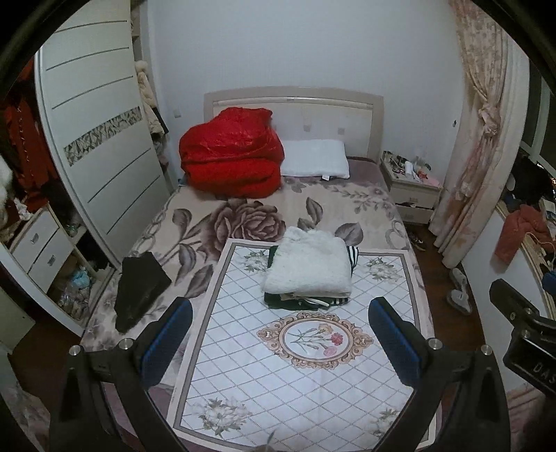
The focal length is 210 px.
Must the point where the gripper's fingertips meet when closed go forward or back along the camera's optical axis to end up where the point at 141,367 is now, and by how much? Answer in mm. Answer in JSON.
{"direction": "back", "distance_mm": 71}

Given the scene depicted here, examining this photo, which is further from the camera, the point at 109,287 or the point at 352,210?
the point at 352,210

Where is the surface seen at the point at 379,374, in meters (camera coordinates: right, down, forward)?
(0.303, 0.425, 0.497)

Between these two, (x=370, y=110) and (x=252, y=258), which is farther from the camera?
(x=370, y=110)

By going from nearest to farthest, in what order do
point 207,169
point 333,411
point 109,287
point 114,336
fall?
point 333,411 < point 114,336 < point 109,287 < point 207,169

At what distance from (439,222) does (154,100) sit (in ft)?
8.303

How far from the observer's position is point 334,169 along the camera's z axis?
127.7 cm

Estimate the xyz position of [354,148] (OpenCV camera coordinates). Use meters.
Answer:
(0.567, -0.691, 1.457)

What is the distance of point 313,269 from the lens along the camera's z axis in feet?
2.144

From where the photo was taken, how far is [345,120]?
1308mm

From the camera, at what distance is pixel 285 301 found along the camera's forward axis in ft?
2.316

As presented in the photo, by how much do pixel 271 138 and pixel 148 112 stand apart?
1068 mm

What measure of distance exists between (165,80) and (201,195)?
43.56 inches

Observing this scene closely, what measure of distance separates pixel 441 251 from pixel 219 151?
1736mm

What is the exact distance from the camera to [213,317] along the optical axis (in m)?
0.671

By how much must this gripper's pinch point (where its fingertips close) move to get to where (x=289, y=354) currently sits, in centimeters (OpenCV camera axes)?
(2.3, 32.4, 44.6)

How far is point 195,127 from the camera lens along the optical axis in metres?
1.097

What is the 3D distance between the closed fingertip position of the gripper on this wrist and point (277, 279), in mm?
515

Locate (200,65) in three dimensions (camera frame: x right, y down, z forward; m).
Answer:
(-0.613, -1.289, 1.095)

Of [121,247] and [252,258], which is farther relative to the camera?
[121,247]

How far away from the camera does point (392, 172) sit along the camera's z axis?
1376 millimetres

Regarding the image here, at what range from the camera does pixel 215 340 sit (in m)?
0.610

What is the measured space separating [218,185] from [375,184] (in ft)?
3.235

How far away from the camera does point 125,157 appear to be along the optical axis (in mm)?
1126

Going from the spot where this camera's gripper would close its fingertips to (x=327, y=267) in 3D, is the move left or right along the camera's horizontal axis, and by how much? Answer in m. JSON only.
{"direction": "right", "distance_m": 0.148}

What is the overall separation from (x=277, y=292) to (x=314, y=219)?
52.0 centimetres

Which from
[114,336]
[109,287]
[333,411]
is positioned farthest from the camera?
[109,287]
